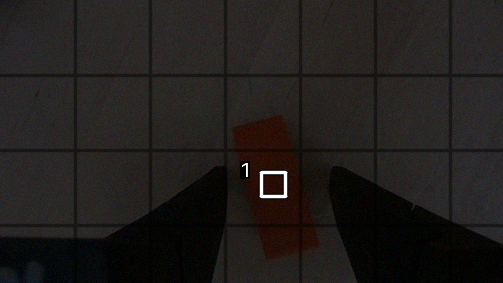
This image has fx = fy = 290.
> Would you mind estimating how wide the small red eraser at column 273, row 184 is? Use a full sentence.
For the small red eraser at column 273, row 184, the width is 1.8 cm.
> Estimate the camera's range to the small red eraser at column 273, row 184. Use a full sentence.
In camera coordinates, the small red eraser at column 273, row 184 has a depth of 9.9 cm.
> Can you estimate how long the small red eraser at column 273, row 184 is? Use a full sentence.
Along its longest axis, the small red eraser at column 273, row 184 measures 4.6 cm.
